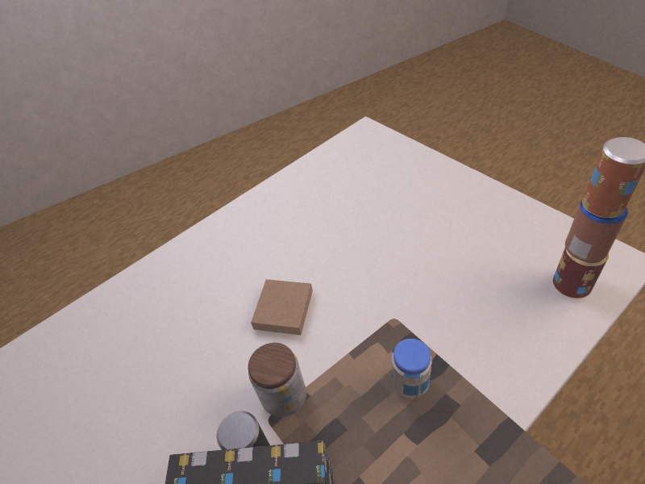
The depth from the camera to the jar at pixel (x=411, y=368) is 783 mm.
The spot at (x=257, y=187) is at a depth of 1300 mm.
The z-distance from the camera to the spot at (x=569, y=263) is 904 mm.
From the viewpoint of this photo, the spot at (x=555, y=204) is 2264 mm away.
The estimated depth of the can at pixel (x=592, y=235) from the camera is 827 mm.
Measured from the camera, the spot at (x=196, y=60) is 2600 mm away.
